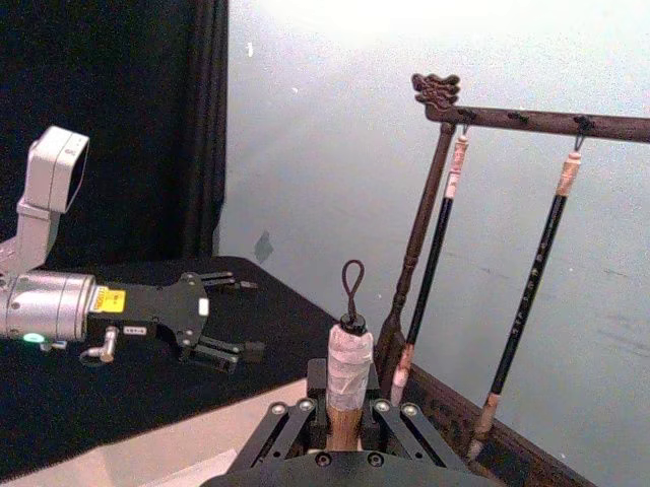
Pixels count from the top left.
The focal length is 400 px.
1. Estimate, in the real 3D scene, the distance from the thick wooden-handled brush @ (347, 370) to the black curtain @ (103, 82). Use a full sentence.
In the real scene, the thick wooden-handled brush @ (347, 370) and the black curtain @ (103, 82) are separated by 89.8 centimeters, point to point.
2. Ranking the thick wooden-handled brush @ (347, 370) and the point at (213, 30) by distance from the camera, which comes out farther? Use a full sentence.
From the camera's viewpoint, the farther of the thick wooden-handled brush @ (347, 370) and the point at (213, 30) is the point at (213, 30).
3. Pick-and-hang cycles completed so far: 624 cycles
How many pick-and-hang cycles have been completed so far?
624 cycles have been completed so far.
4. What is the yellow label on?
The yellow label is on the robot arm at the left.
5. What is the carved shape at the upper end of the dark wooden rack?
It is a carved dragon's head.
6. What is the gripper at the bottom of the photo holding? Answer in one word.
Brush
